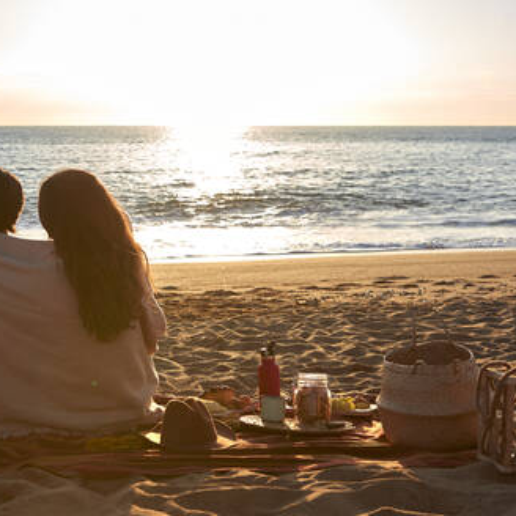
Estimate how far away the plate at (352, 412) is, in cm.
440.6
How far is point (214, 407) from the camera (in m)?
4.57
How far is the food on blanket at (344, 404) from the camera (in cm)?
441.0
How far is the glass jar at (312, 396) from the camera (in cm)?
414.5
